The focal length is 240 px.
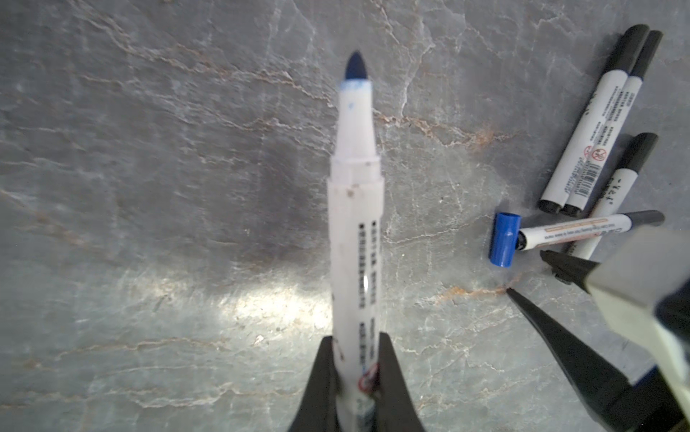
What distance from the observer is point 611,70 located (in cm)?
17.3

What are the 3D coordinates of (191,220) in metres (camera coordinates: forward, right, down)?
(0.107, -0.070, 0.004)

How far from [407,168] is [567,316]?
9.16 inches

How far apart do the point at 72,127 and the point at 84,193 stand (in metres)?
0.023

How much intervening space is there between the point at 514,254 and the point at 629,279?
0.115m

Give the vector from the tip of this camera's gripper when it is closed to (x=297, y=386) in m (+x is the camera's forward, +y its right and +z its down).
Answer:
(0.049, -0.030, 0.045)

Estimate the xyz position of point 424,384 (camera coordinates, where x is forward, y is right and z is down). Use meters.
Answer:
(0.181, 0.055, 0.120)

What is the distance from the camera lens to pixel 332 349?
0.074 metres

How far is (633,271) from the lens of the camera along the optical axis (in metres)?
0.079

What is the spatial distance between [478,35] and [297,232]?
0.476 ft

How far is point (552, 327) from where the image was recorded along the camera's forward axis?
148 mm

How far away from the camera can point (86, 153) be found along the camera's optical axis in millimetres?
91

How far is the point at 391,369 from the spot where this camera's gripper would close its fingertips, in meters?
0.030

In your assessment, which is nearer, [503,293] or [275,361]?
[275,361]

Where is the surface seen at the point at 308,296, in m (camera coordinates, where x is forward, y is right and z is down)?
(0.134, -0.023, 0.044)

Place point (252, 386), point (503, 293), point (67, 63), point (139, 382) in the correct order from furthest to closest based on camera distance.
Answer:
point (503, 293) > point (252, 386) > point (139, 382) > point (67, 63)

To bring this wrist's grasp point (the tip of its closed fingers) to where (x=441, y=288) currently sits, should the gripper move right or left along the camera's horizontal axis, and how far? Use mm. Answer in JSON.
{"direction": "right", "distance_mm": 64}

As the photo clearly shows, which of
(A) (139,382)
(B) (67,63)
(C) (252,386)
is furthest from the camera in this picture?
(C) (252,386)

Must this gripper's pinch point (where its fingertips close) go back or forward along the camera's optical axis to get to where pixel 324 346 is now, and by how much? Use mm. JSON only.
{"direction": "back", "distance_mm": 18}

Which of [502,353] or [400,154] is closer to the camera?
[400,154]

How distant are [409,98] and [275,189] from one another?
3.31 inches

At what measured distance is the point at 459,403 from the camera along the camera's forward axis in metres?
0.201

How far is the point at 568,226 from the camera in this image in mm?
177

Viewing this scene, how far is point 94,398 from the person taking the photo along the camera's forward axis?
0.108 meters

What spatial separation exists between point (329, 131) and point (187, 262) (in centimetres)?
8.7

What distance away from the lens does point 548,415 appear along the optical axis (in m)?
0.261

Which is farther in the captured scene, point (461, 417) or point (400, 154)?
point (461, 417)
